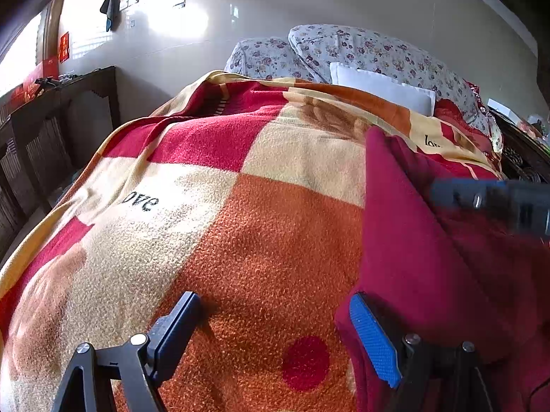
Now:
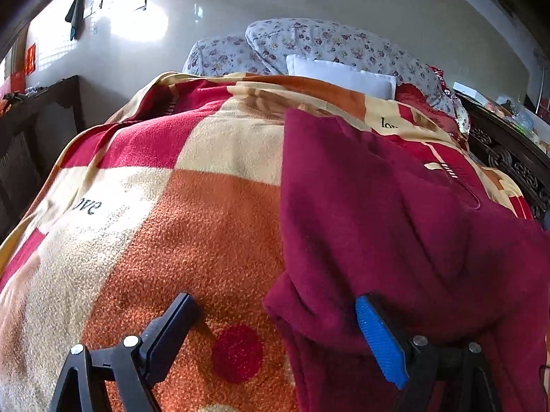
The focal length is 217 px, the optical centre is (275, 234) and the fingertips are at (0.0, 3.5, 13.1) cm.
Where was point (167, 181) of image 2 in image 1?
[233, 185]
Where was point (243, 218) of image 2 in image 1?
[314, 231]
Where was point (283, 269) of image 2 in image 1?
[351, 284]
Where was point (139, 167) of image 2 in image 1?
[200, 166]
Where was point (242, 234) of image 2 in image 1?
[313, 247]
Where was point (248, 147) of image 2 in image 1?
[317, 160]
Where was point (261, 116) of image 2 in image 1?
[320, 127]
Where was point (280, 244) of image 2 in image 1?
[347, 260]
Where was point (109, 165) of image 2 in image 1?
[162, 160]
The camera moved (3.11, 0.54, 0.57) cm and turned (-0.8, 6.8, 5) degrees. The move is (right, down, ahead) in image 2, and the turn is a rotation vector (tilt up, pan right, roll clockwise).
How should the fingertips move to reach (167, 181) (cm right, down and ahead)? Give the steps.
In image 1: (233, 185)
Lens distortion: too large to triangulate
Depth ≈ 15.6 cm
Right of the camera ≈ -8.7 cm
Down from the camera ≈ -4.3 cm
Offset = (right, down, depth) - fingertips = (-8.7, -4.3, 15.6) - (0.0, 3.5, 13.1) = (-8.7, -7.8, 2.5) cm
Would the fingertips close on that exact spot? no
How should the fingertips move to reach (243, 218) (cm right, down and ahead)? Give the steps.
In image 1: (314, 231)
Lens distortion: small
With the camera's turn undone = (314, 231) rotated by (0.8, -6.8, -5) degrees = (287, 226)
Disparity in x = 287 - 243 = 44 px
Pixels from centre = 287 - 275 = 12 px
Depth = (focal length · move right - pixels from centre · move ahead) / disparity = (217 · 3.11 - 12 · 0.57) / 44 = (674.87 - 6.84) / 44 = 668.03 / 44 = 15.2 cm
Right of the camera = (x - centre x) · depth / focal length = (243 - 275) · 15.2 / 217 = -2.2 cm
Down from the camera = (y - centre y) · depth / focal length = (218 - 234) · 15.2 / 217 = -1.1 cm
Offset = (right, down, depth) - fingertips = (-2.2, -1.1, 15.2) - (0.0, 3.5, 13.1) = (-2.2, -4.6, 2.1) cm
Would the fingertips close on that exact spot? no
